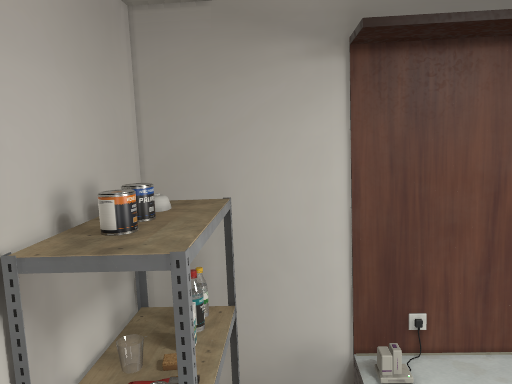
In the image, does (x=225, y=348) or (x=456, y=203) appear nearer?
(x=225, y=348)

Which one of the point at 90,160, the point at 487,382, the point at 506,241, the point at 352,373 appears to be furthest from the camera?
the point at 352,373

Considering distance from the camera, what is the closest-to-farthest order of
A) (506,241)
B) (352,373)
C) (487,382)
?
(487,382) → (506,241) → (352,373)

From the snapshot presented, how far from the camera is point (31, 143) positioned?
1178 mm

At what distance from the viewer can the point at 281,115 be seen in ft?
6.542

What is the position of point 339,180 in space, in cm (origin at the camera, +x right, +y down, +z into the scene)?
(40.2, -5.5, 201.7)

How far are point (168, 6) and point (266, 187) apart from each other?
0.968 meters

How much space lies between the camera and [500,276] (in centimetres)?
201.0

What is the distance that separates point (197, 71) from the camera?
1.991 m

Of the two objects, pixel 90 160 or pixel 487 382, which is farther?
pixel 487 382

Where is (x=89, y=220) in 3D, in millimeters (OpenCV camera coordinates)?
(-579, 99, 1456)

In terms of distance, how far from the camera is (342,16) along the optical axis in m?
1.921

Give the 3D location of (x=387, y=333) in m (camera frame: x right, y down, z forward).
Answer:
(0.653, 0.703, 2.080)

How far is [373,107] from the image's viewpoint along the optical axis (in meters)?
1.945

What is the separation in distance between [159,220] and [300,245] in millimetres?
877

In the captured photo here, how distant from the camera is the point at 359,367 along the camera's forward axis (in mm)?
1983

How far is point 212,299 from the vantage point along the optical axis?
213.2 cm

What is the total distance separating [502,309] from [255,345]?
1.224m

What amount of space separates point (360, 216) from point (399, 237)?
0.214 metres

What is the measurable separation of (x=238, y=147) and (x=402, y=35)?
874 millimetres

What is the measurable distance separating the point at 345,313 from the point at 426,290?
0.408 m

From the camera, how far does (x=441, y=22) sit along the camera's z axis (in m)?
1.599
